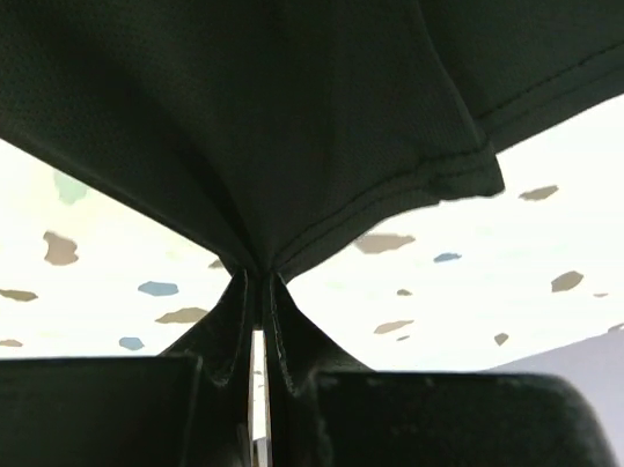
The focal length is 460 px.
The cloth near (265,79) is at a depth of 109mm.
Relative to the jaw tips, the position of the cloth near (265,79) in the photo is higher.
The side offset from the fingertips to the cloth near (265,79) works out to 2mm right.
